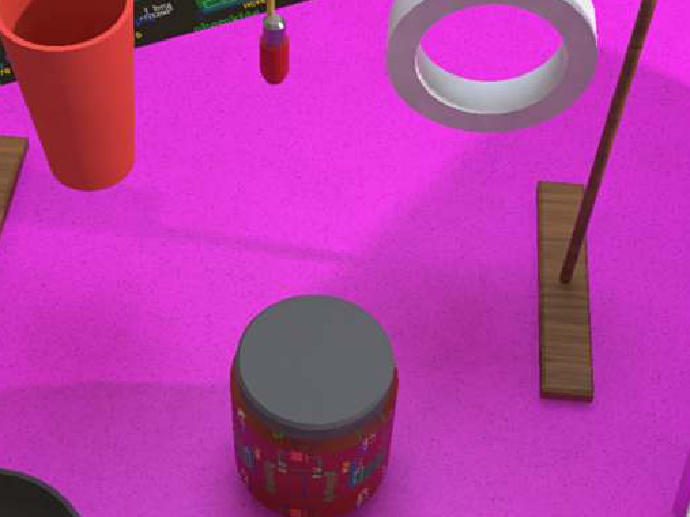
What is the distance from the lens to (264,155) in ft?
2.740

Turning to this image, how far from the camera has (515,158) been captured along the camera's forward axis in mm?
842

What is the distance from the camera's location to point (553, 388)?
722 mm

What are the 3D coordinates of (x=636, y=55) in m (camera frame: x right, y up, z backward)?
(0.143, 0.100, -0.610)

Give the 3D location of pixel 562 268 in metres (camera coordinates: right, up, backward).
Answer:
(0.132, -0.006, -0.758)

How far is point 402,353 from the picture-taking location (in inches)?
29.37

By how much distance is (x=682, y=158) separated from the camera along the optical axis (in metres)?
0.847

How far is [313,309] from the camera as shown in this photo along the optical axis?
0.638 m

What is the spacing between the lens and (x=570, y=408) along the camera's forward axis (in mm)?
728

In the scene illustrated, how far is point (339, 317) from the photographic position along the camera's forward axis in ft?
2.086

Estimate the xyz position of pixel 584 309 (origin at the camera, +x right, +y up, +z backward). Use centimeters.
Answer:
(14.5, -3.1, -75.5)

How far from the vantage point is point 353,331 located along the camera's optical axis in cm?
63.1
